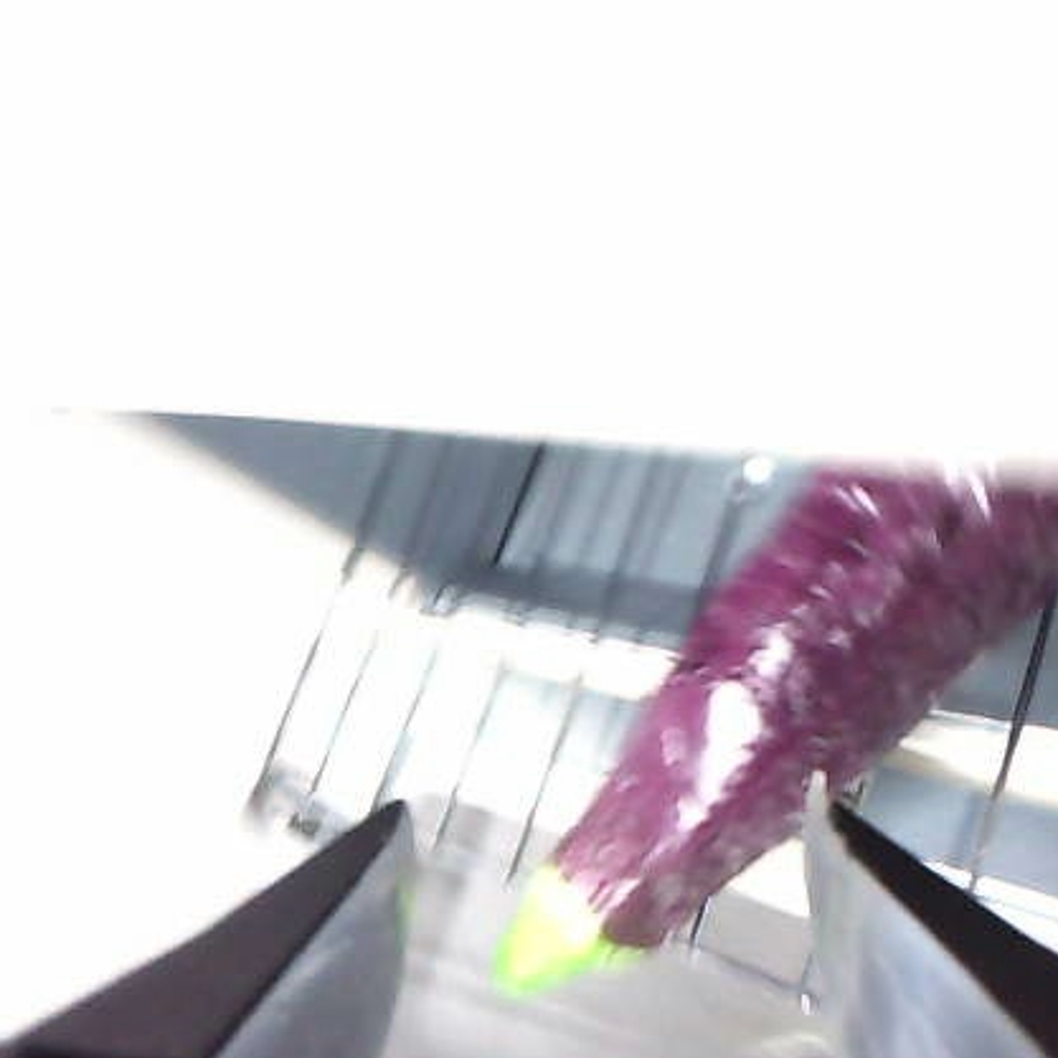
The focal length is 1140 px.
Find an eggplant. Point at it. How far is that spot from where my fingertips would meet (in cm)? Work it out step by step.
Where the fingertips would meet: at (617, 826), depth ≈ 13.4 cm
Eggplant: at (825, 671), depth ≈ 17.6 cm
Ahead = object depth - fingertip depth = 17.6 - 13.4 = 4.2 cm
Right of the fingertips ≈ 3.2 cm
Down from the fingertips ≈ -1.6 cm
Distance = √(ahead² + right² + down²) = √(4.2² + 3.2² + (-1.6)²) = 5.5 cm
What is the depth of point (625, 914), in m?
0.19
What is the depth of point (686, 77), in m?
0.08
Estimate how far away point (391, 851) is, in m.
0.11
